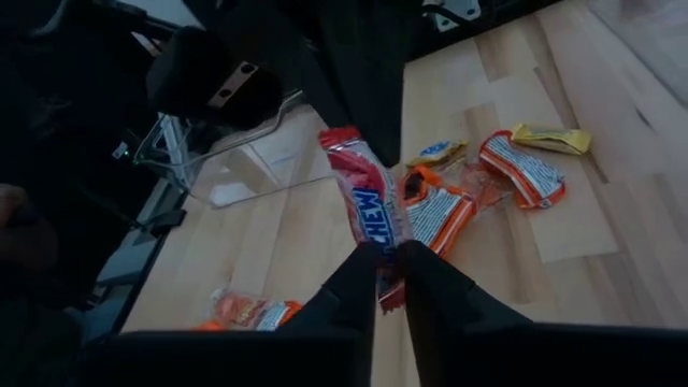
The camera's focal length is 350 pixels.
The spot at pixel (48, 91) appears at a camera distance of 60.4 centimetres.
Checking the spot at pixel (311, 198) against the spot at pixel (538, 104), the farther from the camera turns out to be the spot at pixel (311, 198).
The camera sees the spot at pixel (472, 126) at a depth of 32.7 centimetres.
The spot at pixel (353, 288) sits 7.3 centimetres from the camera.
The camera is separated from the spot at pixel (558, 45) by 33.9 centimetres.
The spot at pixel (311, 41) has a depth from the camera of 12.9 centimetres.
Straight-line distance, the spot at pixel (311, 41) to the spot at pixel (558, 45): 31.8 centimetres.
